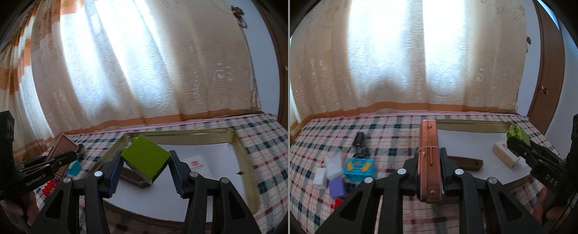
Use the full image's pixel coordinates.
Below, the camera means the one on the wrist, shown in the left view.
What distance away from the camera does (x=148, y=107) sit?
406mm

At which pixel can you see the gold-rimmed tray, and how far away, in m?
(237, 143), 0.165 m

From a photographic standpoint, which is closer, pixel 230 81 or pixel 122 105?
pixel 230 81

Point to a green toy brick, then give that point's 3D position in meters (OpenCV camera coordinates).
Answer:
(145, 162), at (0.001, 0.034, 0.096)

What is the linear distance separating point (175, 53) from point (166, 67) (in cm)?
5.9

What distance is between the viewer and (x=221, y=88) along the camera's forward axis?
29.6cm

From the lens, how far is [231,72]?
0.255 m

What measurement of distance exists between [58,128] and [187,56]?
84.9cm

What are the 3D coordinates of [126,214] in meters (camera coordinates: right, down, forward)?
(-0.029, 0.137, 0.125)

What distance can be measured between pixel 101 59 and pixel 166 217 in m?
0.479

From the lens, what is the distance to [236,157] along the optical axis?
16.2 centimetres

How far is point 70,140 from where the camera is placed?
0.534 feet

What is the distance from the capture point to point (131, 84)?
14.85 inches

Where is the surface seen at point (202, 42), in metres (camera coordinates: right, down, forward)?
(0.177, -0.254, 0.237)

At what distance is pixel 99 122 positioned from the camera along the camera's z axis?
50.6 cm

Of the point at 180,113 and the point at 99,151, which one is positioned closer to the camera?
the point at 99,151

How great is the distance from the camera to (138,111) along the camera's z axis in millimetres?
428

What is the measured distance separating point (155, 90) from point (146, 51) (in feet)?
0.450
